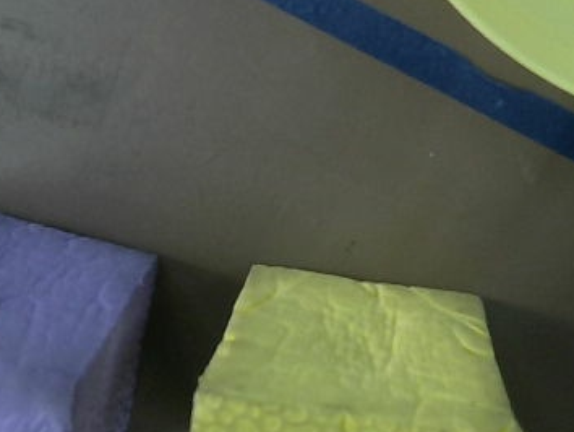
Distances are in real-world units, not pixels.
I'd like to know the distance between pixel 17,210 and pixel 414,231. No need to be exact. Write numbers in words.
Answer:
One hundred one millimetres.
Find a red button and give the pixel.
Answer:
Not found.
Identify the one closer to the camera: pixel 545,25 or pixel 17,75.
Answer:
Pixel 545,25.
